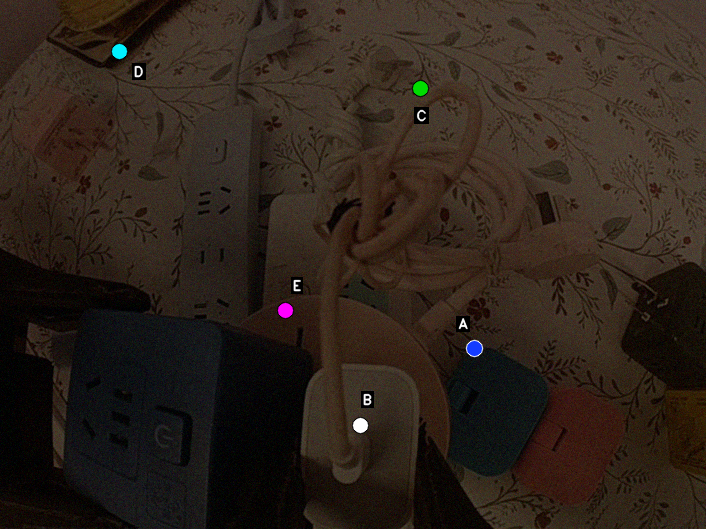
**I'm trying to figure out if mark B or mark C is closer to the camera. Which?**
mark B

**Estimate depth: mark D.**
31.3 centimeters

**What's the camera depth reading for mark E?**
13.0 centimeters

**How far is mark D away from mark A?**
44.5 centimeters

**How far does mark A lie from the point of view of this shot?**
20.7 centimeters

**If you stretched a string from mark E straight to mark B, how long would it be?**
5.9 centimeters

